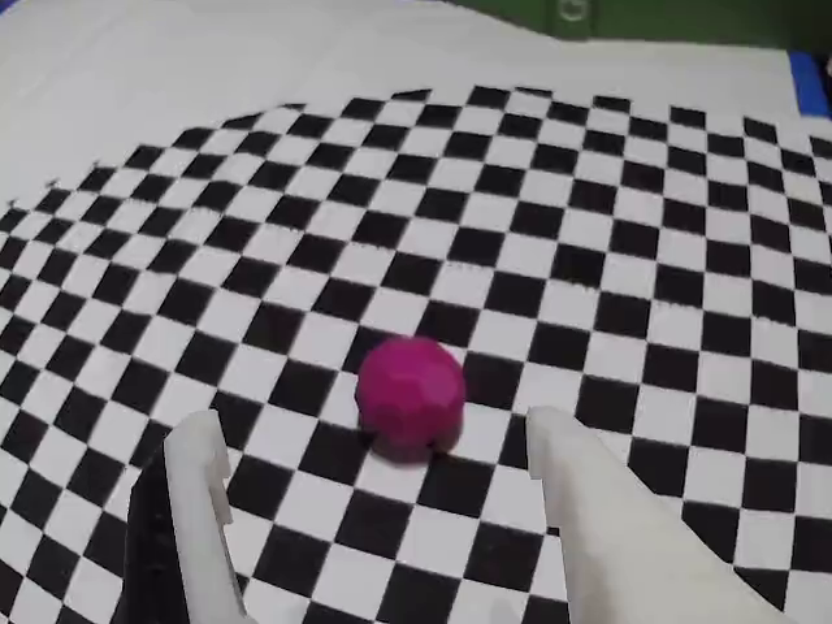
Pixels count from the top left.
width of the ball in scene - 32 mm
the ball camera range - 202 mm
